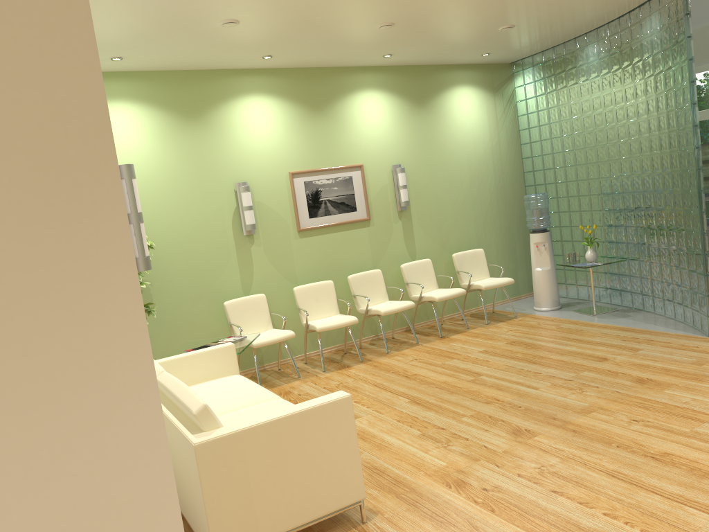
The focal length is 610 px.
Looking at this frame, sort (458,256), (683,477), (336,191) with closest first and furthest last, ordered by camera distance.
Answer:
(683,477)
(336,191)
(458,256)

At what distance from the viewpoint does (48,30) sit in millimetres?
2182

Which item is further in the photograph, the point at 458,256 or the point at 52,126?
the point at 458,256

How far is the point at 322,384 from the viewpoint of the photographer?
612cm

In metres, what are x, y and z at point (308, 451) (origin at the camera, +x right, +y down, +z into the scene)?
(-0.24, 0.97, 3.21)

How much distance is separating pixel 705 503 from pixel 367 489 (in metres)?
1.84

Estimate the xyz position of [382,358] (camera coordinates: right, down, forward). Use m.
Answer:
(0.31, 1.02, 6.75)

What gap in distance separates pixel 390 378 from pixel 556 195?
3.96m

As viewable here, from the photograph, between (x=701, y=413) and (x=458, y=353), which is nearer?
(x=701, y=413)

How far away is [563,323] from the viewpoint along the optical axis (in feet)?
23.6

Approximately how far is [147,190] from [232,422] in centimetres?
334

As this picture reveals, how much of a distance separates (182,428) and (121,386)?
0.90 metres

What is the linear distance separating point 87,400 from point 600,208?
6.87 meters

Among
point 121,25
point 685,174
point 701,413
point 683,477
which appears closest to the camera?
point 683,477

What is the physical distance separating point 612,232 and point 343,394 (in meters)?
5.43

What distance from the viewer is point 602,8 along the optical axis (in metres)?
6.34

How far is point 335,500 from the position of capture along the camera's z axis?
329 cm

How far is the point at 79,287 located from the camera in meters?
2.26

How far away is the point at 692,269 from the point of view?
6.09m

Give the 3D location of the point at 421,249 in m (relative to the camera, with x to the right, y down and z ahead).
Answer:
(0.87, -0.22, 8.02)

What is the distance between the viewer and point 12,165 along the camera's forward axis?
7.02ft

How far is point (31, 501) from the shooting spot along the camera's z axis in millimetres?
2198
